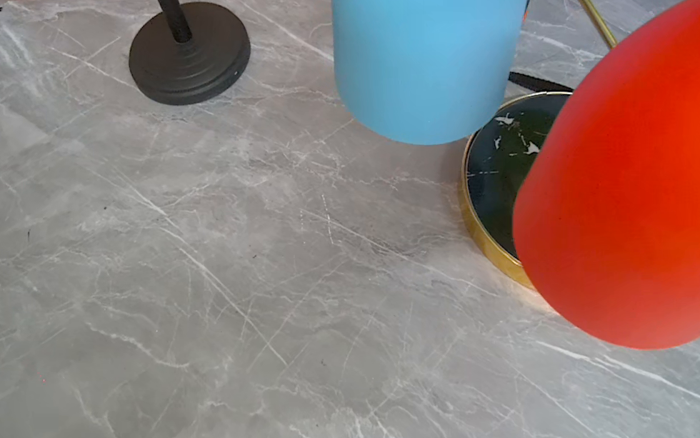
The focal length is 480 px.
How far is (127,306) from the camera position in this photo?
341 mm

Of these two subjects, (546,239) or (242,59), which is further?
(242,59)

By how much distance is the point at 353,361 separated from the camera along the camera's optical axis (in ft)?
1.033

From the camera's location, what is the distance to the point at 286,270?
0.346 m

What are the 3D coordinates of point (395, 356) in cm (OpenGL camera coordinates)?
(2.9, -8.4, -31.4)

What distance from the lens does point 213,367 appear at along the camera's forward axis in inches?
12.52

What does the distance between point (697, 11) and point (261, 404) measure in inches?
11.16

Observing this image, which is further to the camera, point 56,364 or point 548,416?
point 56,364

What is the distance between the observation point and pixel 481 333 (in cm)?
31.8

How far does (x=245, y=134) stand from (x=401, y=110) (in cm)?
23.4

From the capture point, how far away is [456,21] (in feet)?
0.554

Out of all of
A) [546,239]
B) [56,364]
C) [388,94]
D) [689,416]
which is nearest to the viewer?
[546,239]

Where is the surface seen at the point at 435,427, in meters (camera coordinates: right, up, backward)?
(0.052, -0.118, -0.294)

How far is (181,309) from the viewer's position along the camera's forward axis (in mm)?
338

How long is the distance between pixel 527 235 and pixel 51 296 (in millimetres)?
335

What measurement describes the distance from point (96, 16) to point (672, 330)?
0.541 metres

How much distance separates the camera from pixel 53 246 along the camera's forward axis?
36.7 centimetres

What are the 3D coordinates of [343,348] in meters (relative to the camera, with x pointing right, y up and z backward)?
(-0.005, -0.080, -0.319)

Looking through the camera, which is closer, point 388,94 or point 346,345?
point 388,94

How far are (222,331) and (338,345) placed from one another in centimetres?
8.1

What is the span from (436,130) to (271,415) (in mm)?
199

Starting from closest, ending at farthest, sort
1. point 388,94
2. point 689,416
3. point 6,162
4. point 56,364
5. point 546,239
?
point 546,239 < point 388,94 < point 689,416 < point 56,364 < point 6,162

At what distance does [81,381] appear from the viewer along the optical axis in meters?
0.319
